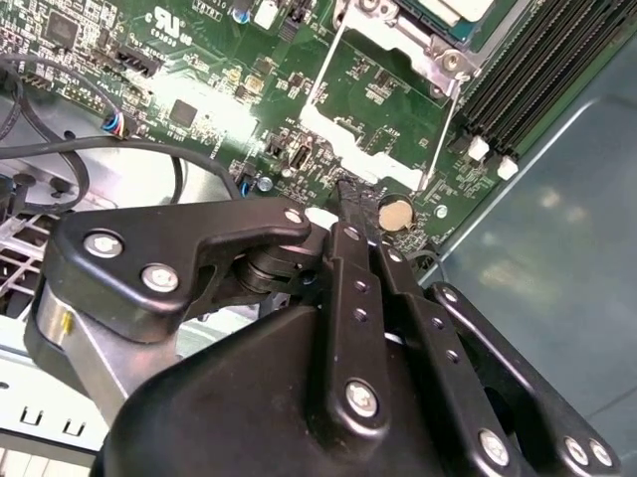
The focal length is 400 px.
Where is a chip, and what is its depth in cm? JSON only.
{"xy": [61, 32], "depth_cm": 16.9}
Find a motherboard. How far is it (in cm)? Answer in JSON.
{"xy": [309, 94], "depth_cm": 18.8}
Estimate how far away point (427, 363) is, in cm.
8.2
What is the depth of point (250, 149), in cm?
20.2
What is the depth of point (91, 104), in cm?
18.7
